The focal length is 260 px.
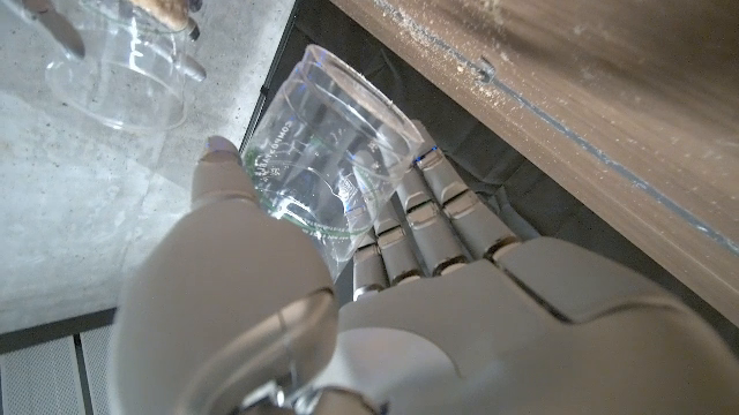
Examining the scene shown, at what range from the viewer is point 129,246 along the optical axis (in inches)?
44.29

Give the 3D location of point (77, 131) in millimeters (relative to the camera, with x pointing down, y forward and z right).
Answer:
(-222, 753, -837)

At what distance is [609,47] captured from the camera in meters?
0.095

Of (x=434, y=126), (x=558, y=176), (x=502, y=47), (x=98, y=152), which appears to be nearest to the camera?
(x=502, y=47)

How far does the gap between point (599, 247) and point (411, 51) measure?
397 mm

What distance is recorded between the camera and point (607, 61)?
4.01 inches

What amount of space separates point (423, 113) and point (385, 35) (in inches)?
6.24

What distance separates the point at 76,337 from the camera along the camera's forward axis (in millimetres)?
1153

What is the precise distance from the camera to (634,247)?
0.369m

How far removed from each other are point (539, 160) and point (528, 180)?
0.229 feet

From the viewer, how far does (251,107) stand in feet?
3.280

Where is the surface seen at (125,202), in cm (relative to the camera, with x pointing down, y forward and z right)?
(-4.2, 98.0, -91.1)

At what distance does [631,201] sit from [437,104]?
376mm

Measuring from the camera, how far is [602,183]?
243 mm

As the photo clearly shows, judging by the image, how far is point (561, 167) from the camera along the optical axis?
30.6cm

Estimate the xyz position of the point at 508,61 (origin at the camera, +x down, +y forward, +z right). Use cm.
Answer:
(-9.3, 17.0, 9.6)

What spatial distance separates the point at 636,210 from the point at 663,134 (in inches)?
6.47

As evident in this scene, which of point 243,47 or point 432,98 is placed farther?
point 243,47

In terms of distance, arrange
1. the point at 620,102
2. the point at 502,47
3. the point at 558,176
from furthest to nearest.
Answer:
the point at 558,176
the point at 502,47
the point at 620,102

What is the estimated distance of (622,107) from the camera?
0.394 feet

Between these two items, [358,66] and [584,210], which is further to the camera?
[358,66]

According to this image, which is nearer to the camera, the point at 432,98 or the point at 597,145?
the point at 597,145
